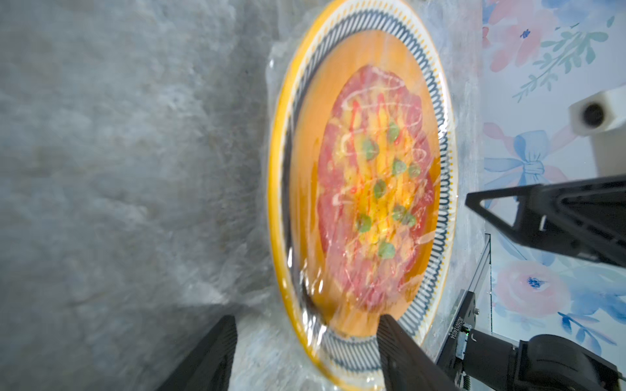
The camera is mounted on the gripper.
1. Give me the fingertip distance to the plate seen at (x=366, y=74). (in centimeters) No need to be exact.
The plate seen at (x=366, y=74) is located 13 centimeters from the end effector's fingertips.
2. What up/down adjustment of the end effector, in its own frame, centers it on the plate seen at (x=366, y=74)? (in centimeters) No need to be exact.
The up/down move of the end effector in its own frame that lines it up with the plate seen at (x=366, y=74) is 9 centimeters up.
